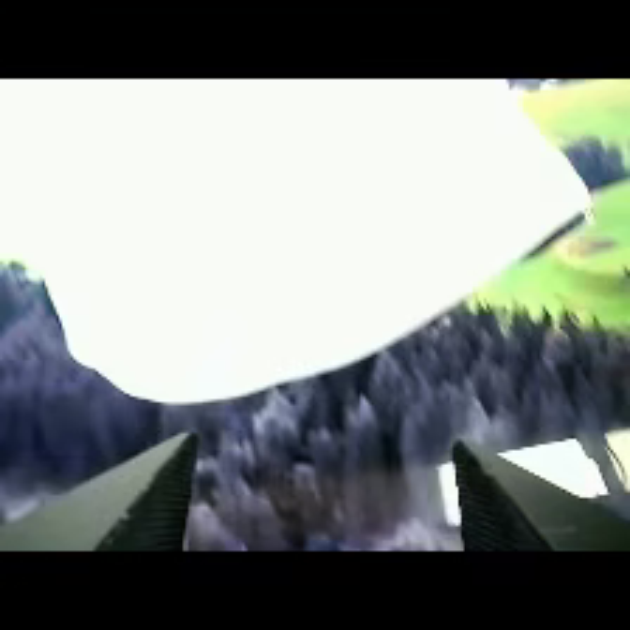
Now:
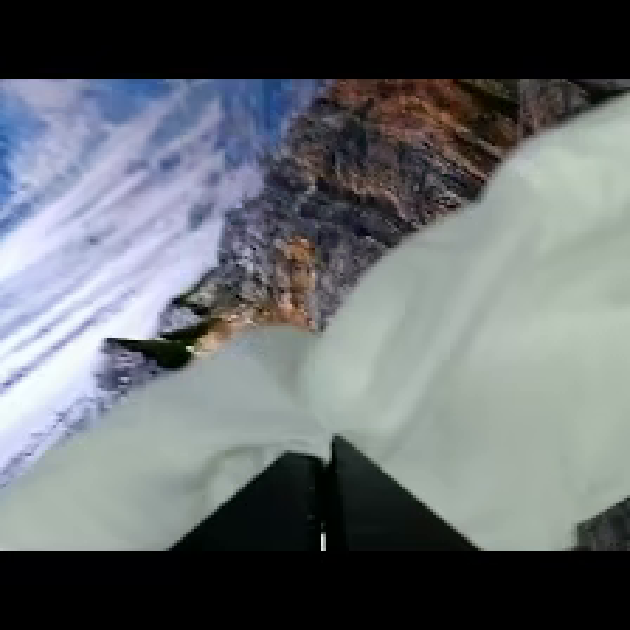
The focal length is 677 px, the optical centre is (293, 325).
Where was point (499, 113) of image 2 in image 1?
out of view
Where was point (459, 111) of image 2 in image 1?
out of view
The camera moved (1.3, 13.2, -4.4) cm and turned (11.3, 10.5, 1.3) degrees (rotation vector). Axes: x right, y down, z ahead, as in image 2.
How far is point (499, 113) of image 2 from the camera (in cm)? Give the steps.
Match in image 1: out of view, so can't triangulate
Estimated depth: about 51.0 cm
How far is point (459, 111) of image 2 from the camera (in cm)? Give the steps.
Match in image 1: out of view, so can't triangulate
Estimated depth: about 49.9 cm
